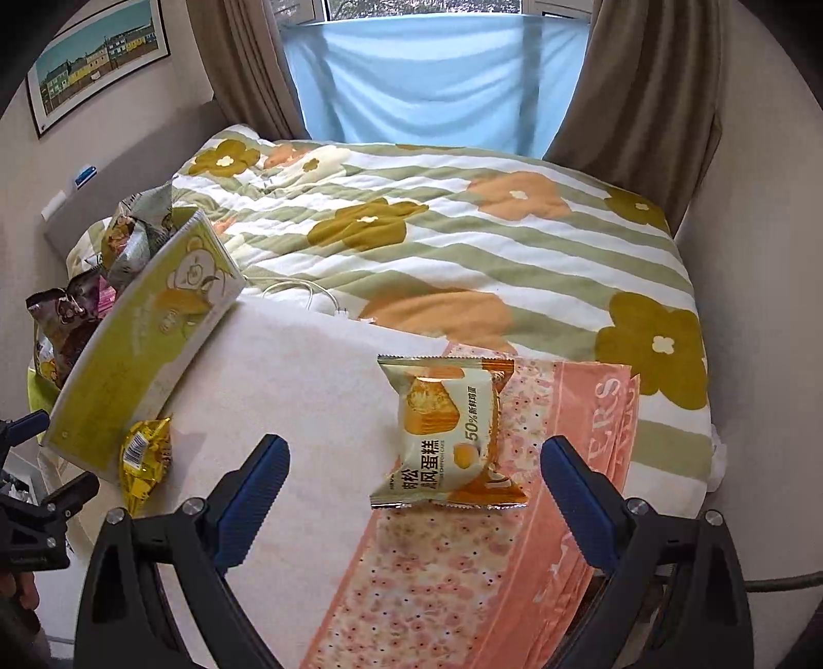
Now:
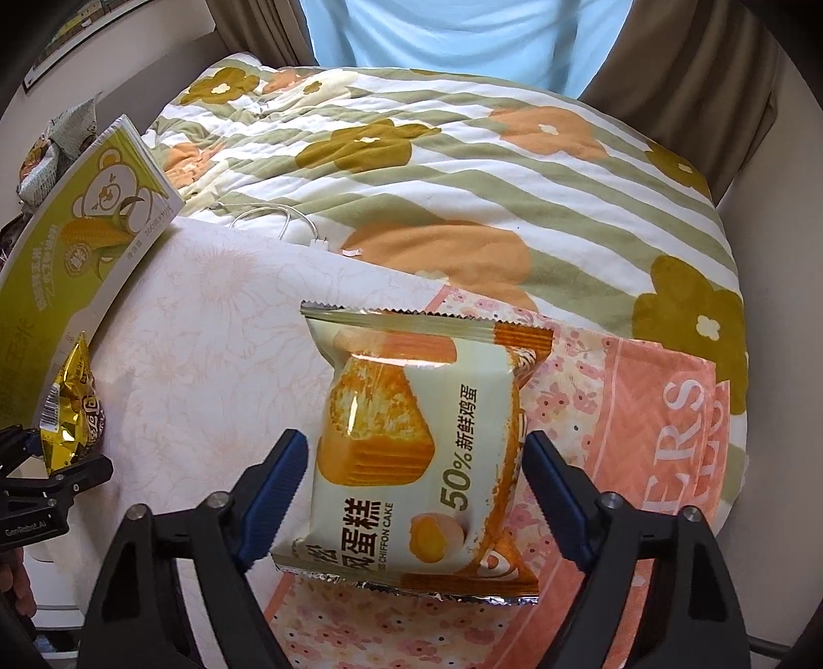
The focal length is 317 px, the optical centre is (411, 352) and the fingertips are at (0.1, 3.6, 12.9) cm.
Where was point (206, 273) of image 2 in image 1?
[281, 338]
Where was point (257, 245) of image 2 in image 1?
[319, 319]
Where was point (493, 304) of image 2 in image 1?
[480, 351]
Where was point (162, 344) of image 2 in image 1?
[255, 387]
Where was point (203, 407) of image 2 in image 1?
[302, 425]
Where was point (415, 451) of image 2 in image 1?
[451, 416]
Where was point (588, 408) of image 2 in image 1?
[543, 403]
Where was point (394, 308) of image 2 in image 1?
[425, 356]
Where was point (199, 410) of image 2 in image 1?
[300, 428]
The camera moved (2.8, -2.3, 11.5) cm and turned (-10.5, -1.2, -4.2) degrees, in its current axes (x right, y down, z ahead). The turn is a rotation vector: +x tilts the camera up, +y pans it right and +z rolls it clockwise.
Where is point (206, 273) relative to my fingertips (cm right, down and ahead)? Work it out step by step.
Match in image 1: (281, 338)
Lens distortion: too large to triangulate
Depth ≈ 19.7 cm
Right of the camera ≈ -15.6 cm
Down from the camera ≈ -6.0 cm
Offset = (right, down, depth) - fingertips = (-15.6, -6.0, 19.7) - (0.1, 3.6, 12.9) = (-15.7, -9.6, 6.8) cm
Would the fingertips close on that exact spot? no
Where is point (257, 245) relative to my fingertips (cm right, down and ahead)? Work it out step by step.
Match in image 1: (319, 319)
Lens distortion: too large to triangulate
Depth ≈ 20.8 cm
Right of the camera ≈ -11.6 cm
Down from the camera ≈ -8.1 cm
Offset = (right, down, depth) - fingertips = (-11.6, -8.1, 20.8) - (0.1, 3.6, 12.9) = (-11.7, -11.7, 7.9) cm
Would the fingertips close on that exact spot? no
